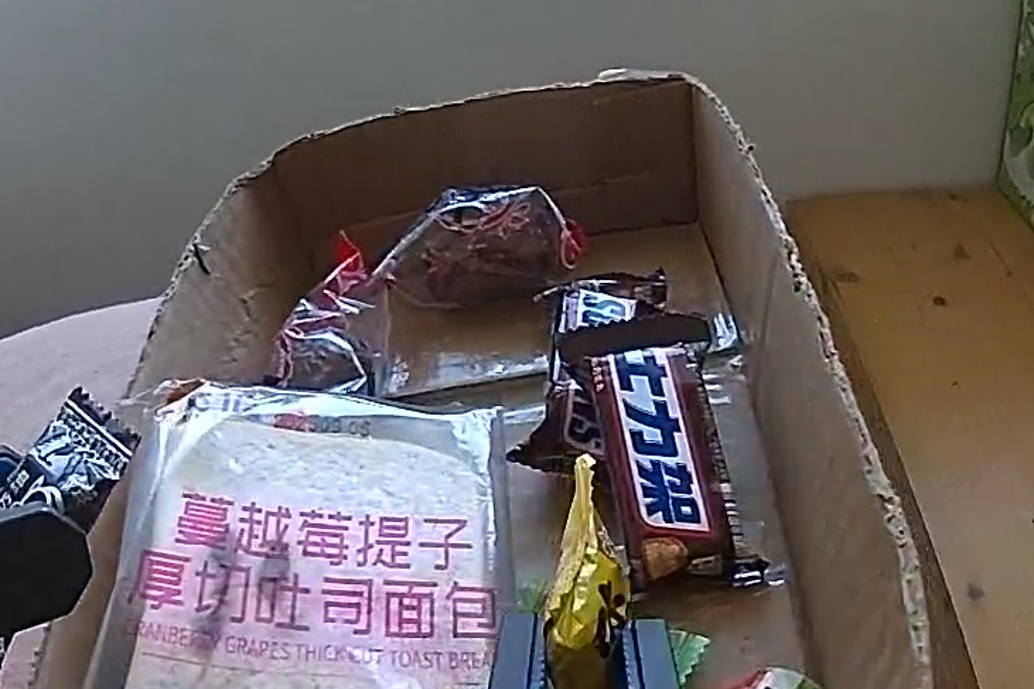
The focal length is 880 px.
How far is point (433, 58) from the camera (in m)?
0.661
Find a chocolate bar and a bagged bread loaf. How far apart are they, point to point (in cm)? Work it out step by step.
Chocolate bar: pixel (672, 502), depth ≈ 20.6 cm
Bagged bread loaf: pixel (310, 586), depth ≈ 17.0 cm
Difference across the image ≈ 7.8 cm
Depth difference = 20.6 - 17.0 = 3.6 cm
Total distance = √(difference across the image² + depth difference²) = √(7.8² + 3.6²) = 8.6 cm
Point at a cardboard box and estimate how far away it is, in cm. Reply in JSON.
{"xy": [640, 157], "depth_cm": 30.6}
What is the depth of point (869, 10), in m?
0.646
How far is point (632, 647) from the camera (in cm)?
11.1
